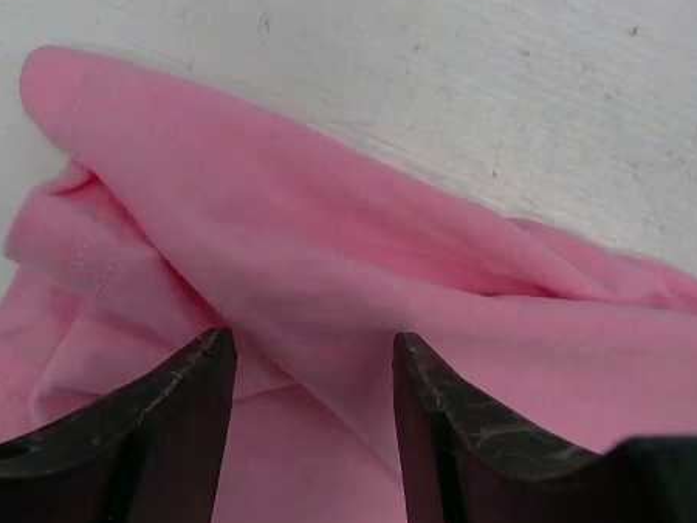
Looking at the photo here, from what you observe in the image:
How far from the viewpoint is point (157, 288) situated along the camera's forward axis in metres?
0.17

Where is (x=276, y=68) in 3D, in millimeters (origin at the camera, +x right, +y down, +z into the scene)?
(-22, -58, 185)

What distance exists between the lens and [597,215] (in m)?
0.19

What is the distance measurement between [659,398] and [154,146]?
0.16 meters

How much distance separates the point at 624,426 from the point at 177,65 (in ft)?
0.56

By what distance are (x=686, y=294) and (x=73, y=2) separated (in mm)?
204

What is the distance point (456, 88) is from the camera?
0.19 metres

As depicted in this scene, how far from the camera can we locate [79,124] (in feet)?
0.55

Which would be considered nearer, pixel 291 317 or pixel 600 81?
pixel 291 317

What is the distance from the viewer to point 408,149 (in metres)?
0.19

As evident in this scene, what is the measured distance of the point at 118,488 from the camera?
74mm

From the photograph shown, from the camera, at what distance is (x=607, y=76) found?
7.46 inches

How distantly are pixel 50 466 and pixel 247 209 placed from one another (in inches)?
4.25

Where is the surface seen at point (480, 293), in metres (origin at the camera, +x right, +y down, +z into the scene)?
(0.039, 0.009, 0.179)

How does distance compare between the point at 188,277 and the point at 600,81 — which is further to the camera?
the point at 600,81

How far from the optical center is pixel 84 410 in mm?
93

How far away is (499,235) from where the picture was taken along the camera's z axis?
6.84 inches

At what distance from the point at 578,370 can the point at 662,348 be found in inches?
0.96

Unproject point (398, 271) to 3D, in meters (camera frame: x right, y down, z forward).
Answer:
(0.014, 0.003, 0.175)

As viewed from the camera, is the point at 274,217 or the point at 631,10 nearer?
the point at 274,217

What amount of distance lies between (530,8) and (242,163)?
101mm
